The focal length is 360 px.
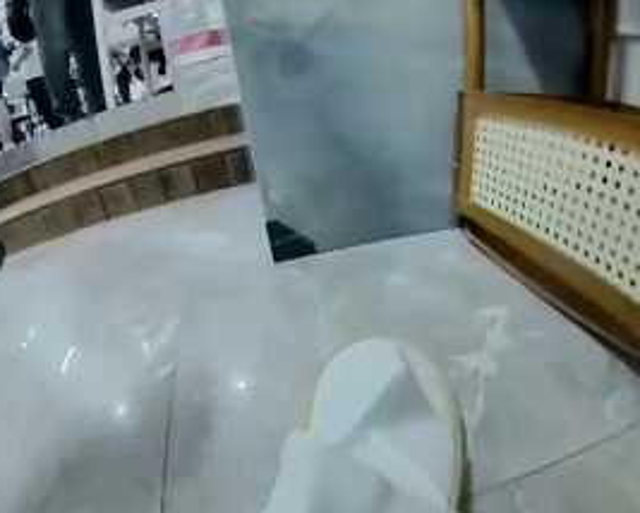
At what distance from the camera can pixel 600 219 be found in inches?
10.57

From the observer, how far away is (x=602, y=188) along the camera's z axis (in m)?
0.262

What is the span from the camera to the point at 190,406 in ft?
0.923

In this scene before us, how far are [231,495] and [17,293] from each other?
66.5 centimetres

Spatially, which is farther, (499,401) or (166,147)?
(166,147)

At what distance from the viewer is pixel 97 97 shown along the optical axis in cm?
175.4

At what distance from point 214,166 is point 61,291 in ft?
1.696

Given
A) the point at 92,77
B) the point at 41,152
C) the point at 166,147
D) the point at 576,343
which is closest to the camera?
the point at 576,343

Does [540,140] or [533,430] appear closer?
[533,430]

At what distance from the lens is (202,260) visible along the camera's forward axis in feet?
1.839

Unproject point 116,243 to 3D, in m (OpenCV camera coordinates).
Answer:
(-0.434, -0.044, 0.719)

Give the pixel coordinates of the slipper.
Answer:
[377, 435]

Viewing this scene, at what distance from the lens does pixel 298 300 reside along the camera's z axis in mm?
414

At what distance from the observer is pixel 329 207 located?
1.629ft

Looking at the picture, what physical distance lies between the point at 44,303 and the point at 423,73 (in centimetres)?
66.6

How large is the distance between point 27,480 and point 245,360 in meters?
0.231

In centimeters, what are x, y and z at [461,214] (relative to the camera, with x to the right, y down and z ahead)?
(19.4, -6.2, 49.5)

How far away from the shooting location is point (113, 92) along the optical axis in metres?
1.656
